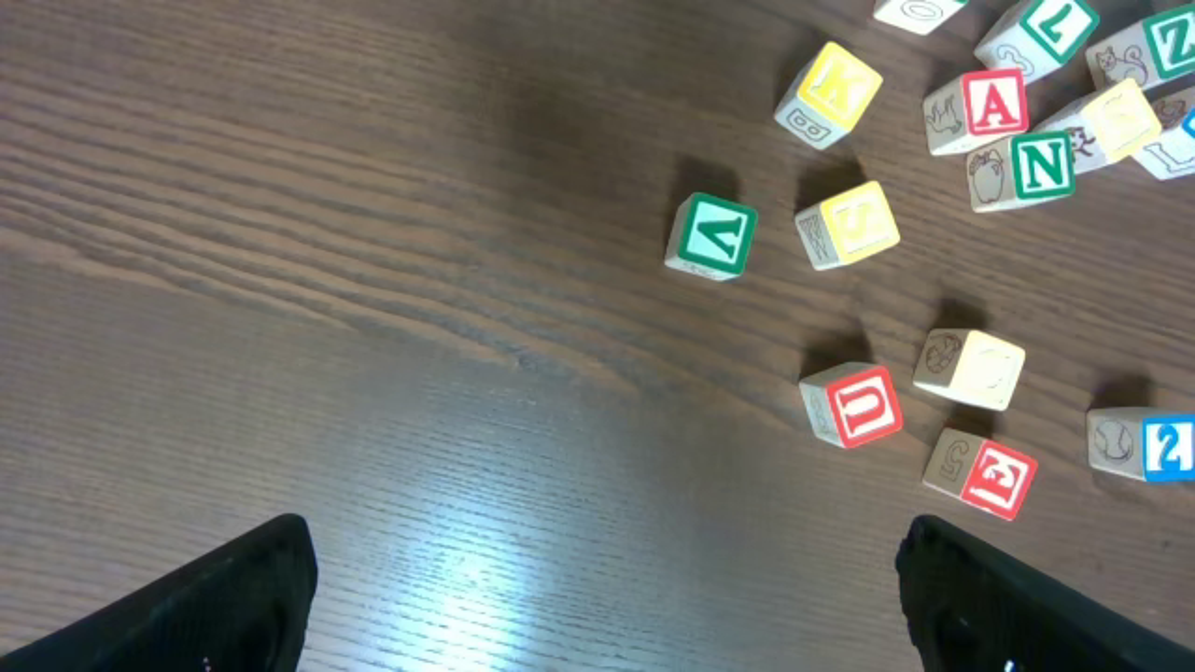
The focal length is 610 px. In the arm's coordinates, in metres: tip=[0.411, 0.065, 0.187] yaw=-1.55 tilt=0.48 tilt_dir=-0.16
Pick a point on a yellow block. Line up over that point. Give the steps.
Yellow block: at (841, 84)
Spot straight below the gripper: (560, 415)
Offset right in the image ≈ 0.119 m
Offset up in the image ≈ 0.149 m
Image right, in the arm's axes = (cos(yaw), sin(yaw)) = (cos(-1.55), sin(-1.55)) = (0.021, -1.000)
Image up, in the arm's axes = (-sin(yaw), cos(yaw)) = (1.000, 0.021)
Move = offset right · image right + offset up · image up = 0.119 · (0.021, -1.000) + 0.149 · (1.000, 0.021) = (0.151, -0.116) m
New position = tip + move = (0.411, 0.065) + (0.151, -0.116) = (0.562, -0.051) m
Distance to move = √(0.151² + (-0.116)²) = 0.190 m
Already lined up (within 0.02 m)? 0.190 ≥ 0.02, so no
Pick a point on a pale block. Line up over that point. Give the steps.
Pale block: at (968, 364)
Spot straight below the gripper: (560, 415)
Offset right in the image ≈ 0.182 m
Offset up in the image ≈ 0.026 m
Image right, in the arm's axes = (cos(yaw), sin(yaw)) = (cos(-1.55), sin(-1.55)) = (0.021, -1.000)
Image up, in the arm's axes = (-sin(yaw), cos(yaw)) = (1.000, 0.021)
Move = offset right · image right + offset up · image up = 0.182 · (0.021, -1.000) + 0.026 · (1.000, 0.021) = (0.030, -0.181) m
New position = tip + move = (0.411, 0.065) + (0.030, -0.181) = (0.441, -0.116) m
Distance to move = √(0.030² + (-0.181)²) = 0.183 m
Already lined up (within 0.02 m)? 0.183 ≥ 0.02, so no
